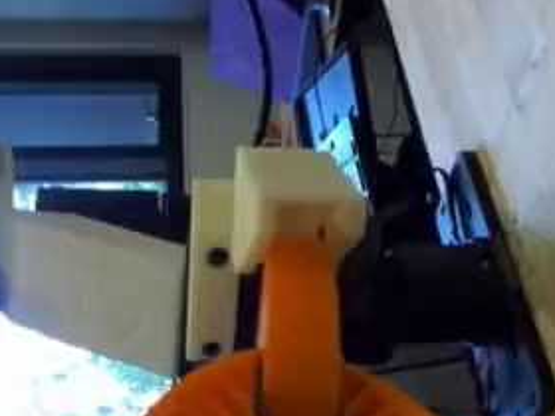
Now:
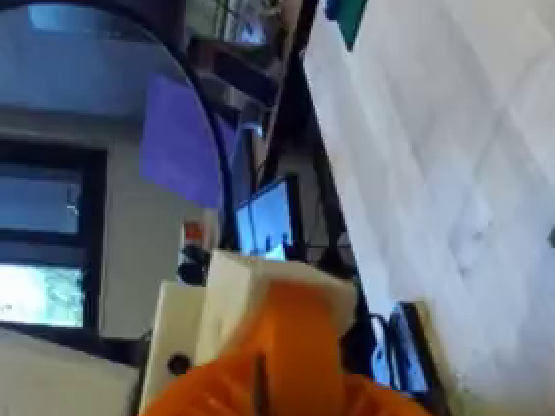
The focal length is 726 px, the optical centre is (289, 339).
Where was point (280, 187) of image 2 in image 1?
[343, 57]
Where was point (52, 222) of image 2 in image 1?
[134, 136]
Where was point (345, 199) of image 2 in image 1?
[407, 58]
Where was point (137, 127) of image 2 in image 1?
[205, 28]
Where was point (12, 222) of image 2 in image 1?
[96, 139]
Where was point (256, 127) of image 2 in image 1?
[324, 8]
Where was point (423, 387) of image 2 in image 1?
[485, 232]
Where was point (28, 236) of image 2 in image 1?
[113, 152]
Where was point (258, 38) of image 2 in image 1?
out of view
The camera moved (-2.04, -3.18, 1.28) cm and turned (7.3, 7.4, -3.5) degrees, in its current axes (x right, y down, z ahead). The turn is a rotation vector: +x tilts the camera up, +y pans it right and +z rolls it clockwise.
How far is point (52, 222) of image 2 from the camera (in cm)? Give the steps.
Same point in image 1: (134, 136)
Lens distortion: small
Without the rotation = (134, 136) rotated by (-7.3, -7.4, 3.5) degrees = (49, 216)
Parallax in y = 216 - 222 = -6 px, too small to triangulate
Depth by eye ≈ 323.5 cm
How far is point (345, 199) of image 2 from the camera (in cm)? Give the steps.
Same point in image 1: (407, 58)
Lens distortion: small
Without the rotation = (407, 58) rotated by (-7.3, -7.4, 3.5) degrees = (323, 167)
Parallax in y = 167 - 199 = -32 px
Pixels from centre = 167 - 339 = -172 px
Depth = (focal length · move down - pixels from centre · move ahead) / parallax = (726 · (-3.18) - (-172) · 1.28) / (-32) = (-2308.68 - (-220.16)) / (-32) = -2088.52 / (-32) = 65.3 cm
